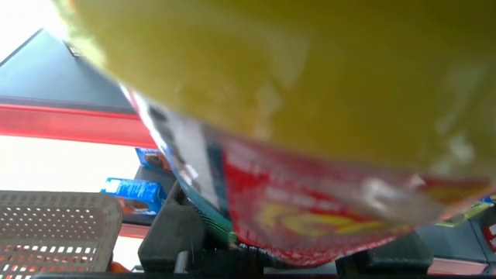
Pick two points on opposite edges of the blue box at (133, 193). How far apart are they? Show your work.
Real size ≈ 7.2 cm
Edge pixels: (132, 213), (134, 180)
Size in the image = √((134 - 132)² + (213 - 180)²) = 33 px
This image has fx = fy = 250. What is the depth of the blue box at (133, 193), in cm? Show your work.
Distance = focal length · real size / size in the image = 250 · 7.2 / 33 = 54.5 cm
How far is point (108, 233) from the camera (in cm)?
24.2
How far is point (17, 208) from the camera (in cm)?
26.5
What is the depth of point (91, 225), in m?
0.272
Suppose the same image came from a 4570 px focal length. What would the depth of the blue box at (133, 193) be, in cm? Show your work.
Distance = focal length · real size / size in the image = 4570 · 7.2 / 33 = 997.1 cm
